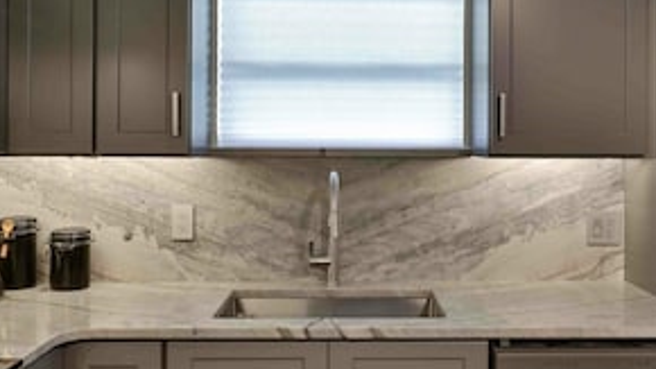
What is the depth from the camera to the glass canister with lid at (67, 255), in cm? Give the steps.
Edges: (70, 226), (70, 290)
Actual span parallel to the image plane ≈ 20.8 cm
Span in the image = 290 − 226 = 64 px
Focal length ≈ 850 px
Distance = focal length × actual span / span in the image = 850 × 20.8 / 64 = 276.2 cm
